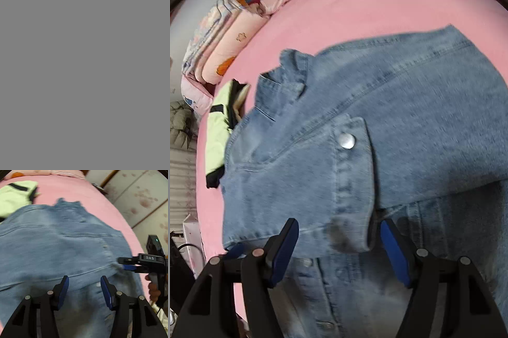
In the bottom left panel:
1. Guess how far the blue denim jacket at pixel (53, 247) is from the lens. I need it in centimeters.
18.8 centimeters
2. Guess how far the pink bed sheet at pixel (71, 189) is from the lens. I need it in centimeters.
47.9 centimeters
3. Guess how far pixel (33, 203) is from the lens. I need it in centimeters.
23.3 centimeters
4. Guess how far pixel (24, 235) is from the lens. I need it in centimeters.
17.0 centimeters
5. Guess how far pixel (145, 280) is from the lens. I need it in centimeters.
35.4 centimeters
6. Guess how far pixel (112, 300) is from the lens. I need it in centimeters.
7.0 centimeters
